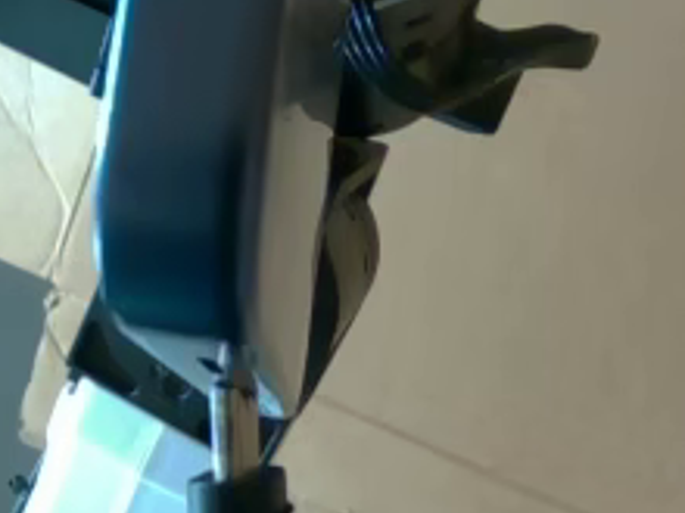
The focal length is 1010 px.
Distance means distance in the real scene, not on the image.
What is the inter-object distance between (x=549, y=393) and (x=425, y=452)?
126 mm

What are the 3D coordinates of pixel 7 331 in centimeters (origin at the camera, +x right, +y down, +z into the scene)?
(-110.0, 24.5, 324.7)

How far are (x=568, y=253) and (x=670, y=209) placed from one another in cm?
9.0

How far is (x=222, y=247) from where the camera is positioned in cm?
6.2

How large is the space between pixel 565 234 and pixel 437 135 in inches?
5.48

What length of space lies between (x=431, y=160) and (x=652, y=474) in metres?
0.339

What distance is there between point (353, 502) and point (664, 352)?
0.315 metres

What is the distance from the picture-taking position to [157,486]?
0.875 ft

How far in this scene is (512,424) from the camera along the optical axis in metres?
0.918

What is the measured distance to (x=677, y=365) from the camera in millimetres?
883

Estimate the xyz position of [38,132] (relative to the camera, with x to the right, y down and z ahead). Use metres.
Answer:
(-0.248, -0.101, 0.822)

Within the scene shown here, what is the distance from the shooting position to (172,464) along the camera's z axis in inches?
10.37

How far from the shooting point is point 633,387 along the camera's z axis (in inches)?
35.14

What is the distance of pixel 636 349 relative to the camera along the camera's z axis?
888mm

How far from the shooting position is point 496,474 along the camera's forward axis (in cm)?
92.6

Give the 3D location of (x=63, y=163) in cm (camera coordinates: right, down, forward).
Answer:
(-22.7, -7.5, 82.0)

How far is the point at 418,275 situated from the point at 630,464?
25.2 centimetres

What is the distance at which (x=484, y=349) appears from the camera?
91.5 cm
